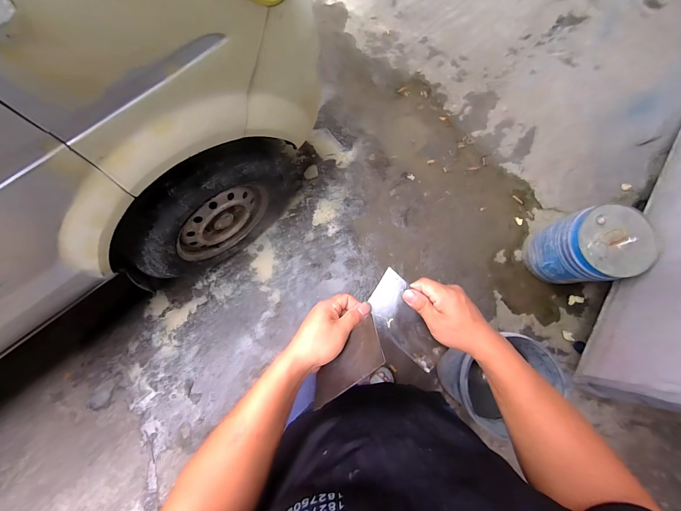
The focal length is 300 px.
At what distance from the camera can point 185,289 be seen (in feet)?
4.59

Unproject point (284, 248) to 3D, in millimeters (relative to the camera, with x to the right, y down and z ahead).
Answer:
(-262, -32, 1393)

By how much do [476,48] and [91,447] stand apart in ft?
8.54

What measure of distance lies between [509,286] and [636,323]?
46.8 cm

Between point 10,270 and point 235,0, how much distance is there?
0.77 metres

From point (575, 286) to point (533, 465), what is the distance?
4.484 feet

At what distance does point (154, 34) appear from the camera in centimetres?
52.2

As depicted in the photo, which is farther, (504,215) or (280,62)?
(504,215)

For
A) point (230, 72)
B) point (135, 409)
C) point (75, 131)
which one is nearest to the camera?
point (75, 131)

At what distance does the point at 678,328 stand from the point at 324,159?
56.44 inches

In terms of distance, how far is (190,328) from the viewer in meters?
1.33

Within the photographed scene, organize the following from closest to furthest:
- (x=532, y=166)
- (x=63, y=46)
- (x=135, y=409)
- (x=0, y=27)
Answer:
(x=0, y=27)
(x=63, y=46)
(x=135, y=409)
(x=532, y=166)

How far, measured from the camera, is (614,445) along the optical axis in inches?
49.67

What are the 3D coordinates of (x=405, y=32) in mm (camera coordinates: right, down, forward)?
(369, -1267, 1697)

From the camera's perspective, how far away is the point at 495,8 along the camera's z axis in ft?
4.75

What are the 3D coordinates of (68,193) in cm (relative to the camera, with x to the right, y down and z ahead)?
(-58.4, -13.4, 64.2)

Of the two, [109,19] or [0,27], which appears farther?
[109,19]

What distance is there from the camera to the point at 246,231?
129.7cm

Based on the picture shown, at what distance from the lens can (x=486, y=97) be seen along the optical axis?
4.922 feet

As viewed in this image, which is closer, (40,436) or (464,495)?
(464,495)

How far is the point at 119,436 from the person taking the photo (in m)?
1.27

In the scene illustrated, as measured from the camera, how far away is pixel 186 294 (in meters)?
1.38

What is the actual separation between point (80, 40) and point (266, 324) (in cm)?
106.8
